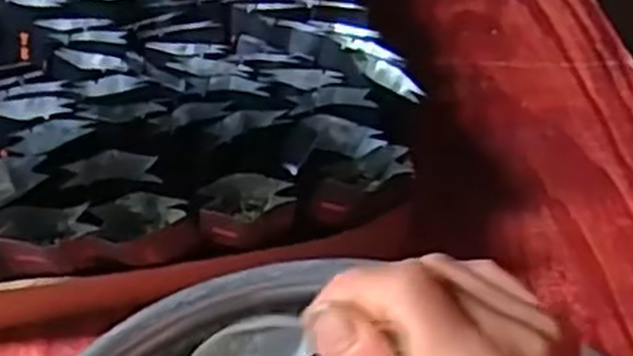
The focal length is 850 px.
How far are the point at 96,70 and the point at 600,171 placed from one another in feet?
1.172

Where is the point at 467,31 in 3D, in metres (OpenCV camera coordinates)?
(0.125, -0.122, 0.698)

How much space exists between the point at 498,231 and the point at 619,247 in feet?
0.267

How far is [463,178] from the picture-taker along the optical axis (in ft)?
1.959

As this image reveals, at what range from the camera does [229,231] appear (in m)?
0.458

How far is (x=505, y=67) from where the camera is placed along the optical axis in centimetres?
66.9

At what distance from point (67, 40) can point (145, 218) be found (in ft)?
0.461

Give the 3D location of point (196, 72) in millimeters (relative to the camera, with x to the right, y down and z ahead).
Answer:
(-72, -64, 503)

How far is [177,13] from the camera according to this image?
551 millimetres

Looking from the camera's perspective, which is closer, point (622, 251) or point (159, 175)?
point (159, 175)

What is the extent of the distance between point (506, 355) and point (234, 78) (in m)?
0.286

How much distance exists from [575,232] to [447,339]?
34.8 centimetres

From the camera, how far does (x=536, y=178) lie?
60.0cm

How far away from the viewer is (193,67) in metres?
0.509

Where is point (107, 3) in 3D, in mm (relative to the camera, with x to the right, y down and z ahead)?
(-139, -116, 553)

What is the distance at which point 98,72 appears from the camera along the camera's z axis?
0.505 m

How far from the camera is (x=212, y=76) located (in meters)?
0.501

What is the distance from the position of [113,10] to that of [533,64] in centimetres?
32.7

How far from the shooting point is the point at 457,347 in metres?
0.257
